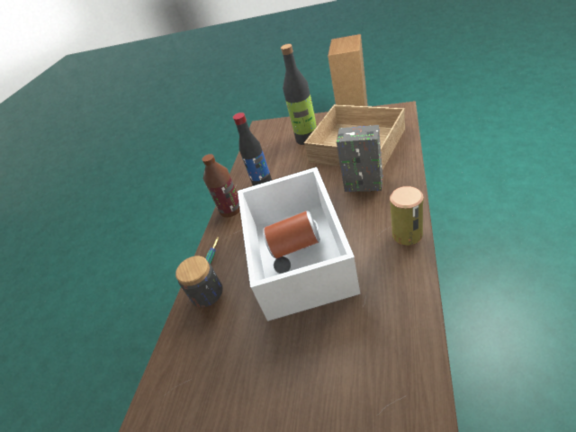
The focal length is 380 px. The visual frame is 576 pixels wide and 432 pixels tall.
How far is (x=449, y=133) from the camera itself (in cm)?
230.5

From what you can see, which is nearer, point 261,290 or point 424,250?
point 261,290

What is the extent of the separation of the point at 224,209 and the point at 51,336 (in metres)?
1.43

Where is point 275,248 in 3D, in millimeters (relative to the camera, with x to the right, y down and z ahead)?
(-26, 70, 814)

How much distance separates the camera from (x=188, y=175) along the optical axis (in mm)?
2632

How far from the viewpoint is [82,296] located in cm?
202.5

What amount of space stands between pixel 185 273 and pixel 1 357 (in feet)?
5.45

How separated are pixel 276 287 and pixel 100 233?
6.622 ft

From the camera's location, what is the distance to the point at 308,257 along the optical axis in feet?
2.91

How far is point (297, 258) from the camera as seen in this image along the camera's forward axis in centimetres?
89.4

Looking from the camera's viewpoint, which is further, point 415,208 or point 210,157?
point 210,157

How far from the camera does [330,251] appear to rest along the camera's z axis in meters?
0.89

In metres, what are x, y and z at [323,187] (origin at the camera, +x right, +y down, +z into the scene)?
(0.081, -0.065, 0.873)

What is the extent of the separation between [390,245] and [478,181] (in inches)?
53.31

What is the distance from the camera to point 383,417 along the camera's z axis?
61.6 centimetres

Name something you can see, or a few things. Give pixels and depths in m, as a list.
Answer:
- bottle (251, 152): 1.022 m
- can (291, 235): 0.807 m
- jar (199, 281): 0.801 m

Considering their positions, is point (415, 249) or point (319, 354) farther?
point (415, 249)

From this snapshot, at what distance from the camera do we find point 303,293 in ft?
2.48
